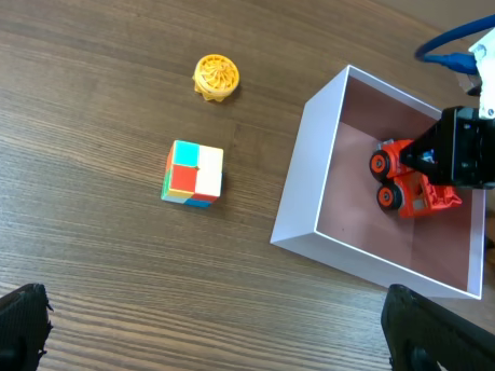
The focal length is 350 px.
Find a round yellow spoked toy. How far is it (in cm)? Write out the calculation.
Location: (215, 76)
Edges: (216, 54), (216, 100)
Size in the image = 100 - 54 = 46 px
True size: about 5.6 cm
Depth = focal length * true size / size in the image = 350 * 5.6 / 46 = 42.6 cm
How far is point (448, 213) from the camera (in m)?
0.402
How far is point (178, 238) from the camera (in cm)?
36.1
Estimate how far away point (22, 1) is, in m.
0.385
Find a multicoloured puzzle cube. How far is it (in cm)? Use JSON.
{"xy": [193, 161], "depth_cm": 33.4}
